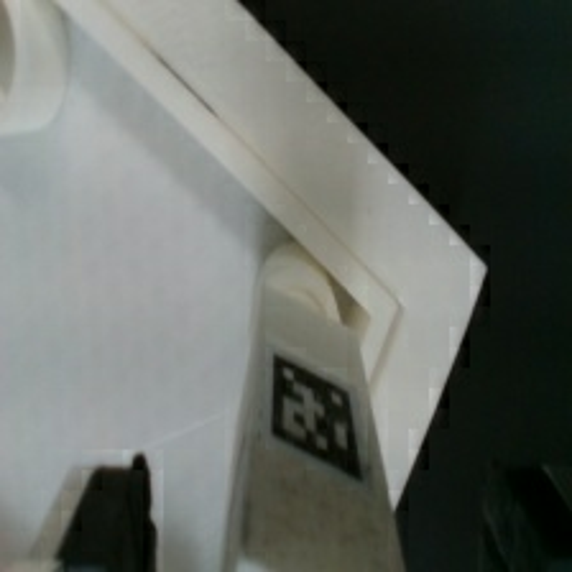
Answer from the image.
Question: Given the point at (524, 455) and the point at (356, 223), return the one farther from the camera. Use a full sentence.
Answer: Checking the point at (524, 455) against the point at (356, 223), the farther from the camera turns out to be the point at (524, 455).

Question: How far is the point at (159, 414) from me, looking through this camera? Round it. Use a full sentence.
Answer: The z-distance from the camera to the point at (159, 414) is 0.17 m.

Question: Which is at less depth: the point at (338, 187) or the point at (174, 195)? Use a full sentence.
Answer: Of the point at (338, 187) and the point at (174, 195), the shallower in depth is the point at (338, 187).

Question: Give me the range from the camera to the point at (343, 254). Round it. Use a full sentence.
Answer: Looking through the camera, the point at (343, 254) is about 0.14 m away.

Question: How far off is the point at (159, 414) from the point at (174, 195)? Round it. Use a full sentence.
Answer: Taking depth into account, the point at (174, 195) and the point at (159, 414) are 0.05 m apart.

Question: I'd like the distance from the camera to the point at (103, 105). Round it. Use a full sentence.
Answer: Measured from the camera, the point at (103, 105) is 0.15 m away.

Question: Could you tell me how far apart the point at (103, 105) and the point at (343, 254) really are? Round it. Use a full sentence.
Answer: The point at (103, 105) and the point at (343, 254) are 0.10 m apart.

